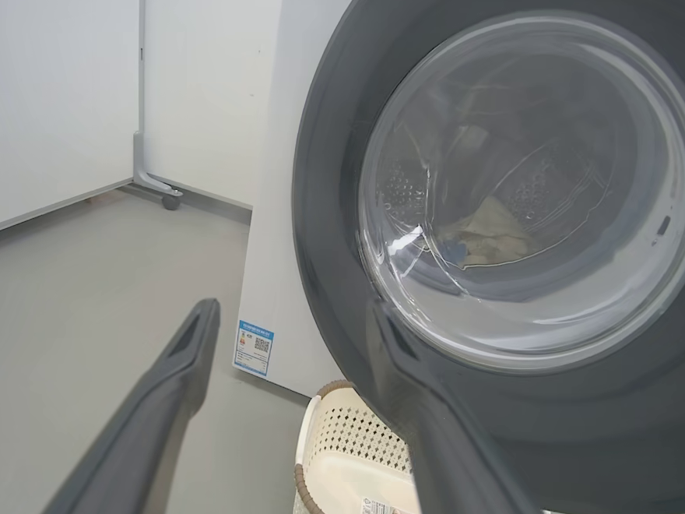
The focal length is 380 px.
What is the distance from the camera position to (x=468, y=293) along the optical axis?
551 mm

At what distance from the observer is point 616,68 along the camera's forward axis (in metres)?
0.40

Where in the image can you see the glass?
[485,237]

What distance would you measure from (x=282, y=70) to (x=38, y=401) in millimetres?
630

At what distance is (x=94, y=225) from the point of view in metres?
1.05

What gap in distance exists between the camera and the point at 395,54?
0.41 m

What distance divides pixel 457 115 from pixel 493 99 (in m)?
0.04

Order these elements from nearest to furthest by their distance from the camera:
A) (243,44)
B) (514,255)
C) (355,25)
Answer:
(355,25)
(514,255)
(243,44)

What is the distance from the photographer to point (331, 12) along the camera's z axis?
0.40 metres

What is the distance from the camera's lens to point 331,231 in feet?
1.59

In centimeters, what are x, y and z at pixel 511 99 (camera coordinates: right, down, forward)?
(18.6, -17.5, 44.5)

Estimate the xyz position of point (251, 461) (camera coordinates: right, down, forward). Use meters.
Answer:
(-0.140, 0.316, 0.572)

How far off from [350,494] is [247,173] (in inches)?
34.88

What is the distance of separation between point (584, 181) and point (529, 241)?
90mm

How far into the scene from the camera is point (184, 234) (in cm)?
112.7

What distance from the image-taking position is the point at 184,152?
1169mm

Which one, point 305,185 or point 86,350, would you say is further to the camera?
point 86,350
